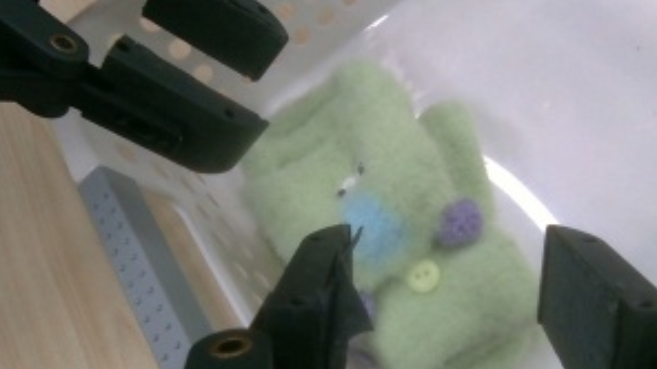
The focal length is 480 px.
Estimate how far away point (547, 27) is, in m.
0.220
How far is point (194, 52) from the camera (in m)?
0.199
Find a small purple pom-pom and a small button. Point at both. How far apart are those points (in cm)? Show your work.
Small purple pom-pom: at (460, 221), depth ~ 15.4 cm
Small button: at (425, 272), depth ~ 15.7 cm
Offset in the image plane ~ 2.0 cm
Depth offset = 15.7 - 15.4 = 0.3 cm
Straight-line distance = sqrt(offset in the image plane**2 + depth offset**2) = sqrt(2.0**2 + 0.3**2) = 2.0 cm
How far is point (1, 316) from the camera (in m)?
0.242
